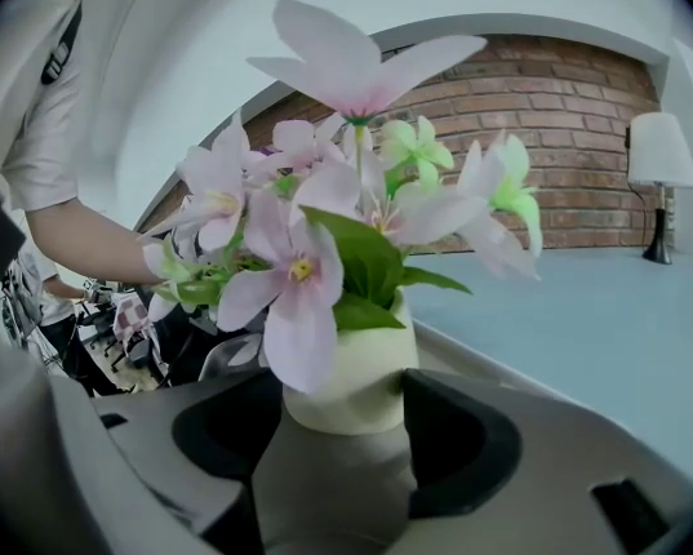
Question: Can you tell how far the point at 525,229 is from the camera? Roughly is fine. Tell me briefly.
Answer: The camera is separated from the point at 525,229 by 43 centimetres.

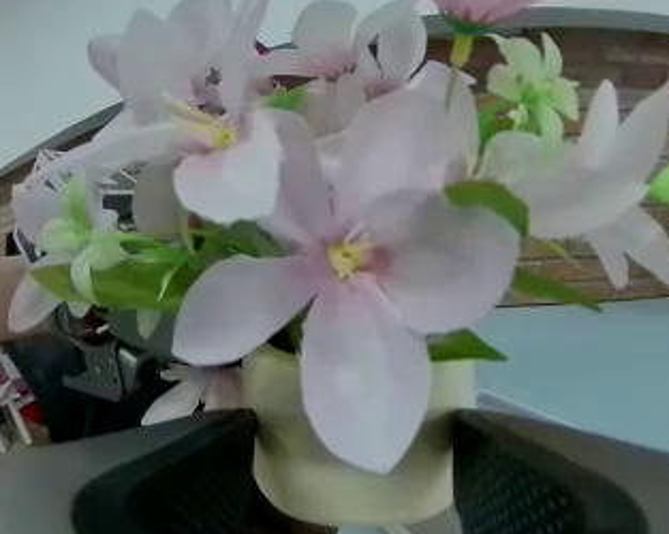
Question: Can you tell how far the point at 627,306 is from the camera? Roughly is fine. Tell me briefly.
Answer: The camera is separated from the point at 627,306 by 59 centimetres.

